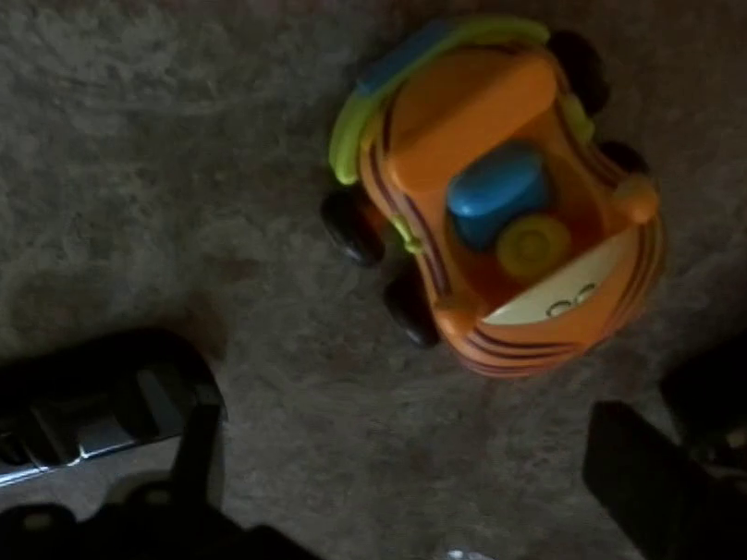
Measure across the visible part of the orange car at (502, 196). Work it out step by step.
True size: about 10.8 cm
Opposite edges: (395, 51), (606, 336)
Apparent size = sqrt((606 - 395)^2 + (336 - 51)^2) = 355 px
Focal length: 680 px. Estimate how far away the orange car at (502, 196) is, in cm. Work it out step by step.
Depth = focal length * true size / apparent size = 680 * 10.8 / 355 = 20.7 cm
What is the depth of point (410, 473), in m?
0.312
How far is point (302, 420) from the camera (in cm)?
29.3
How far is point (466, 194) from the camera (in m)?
0.187
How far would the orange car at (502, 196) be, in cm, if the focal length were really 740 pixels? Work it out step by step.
Depth = focal length * true size / apparent size = 740 * 10.8 / 355 = 22.5 cm
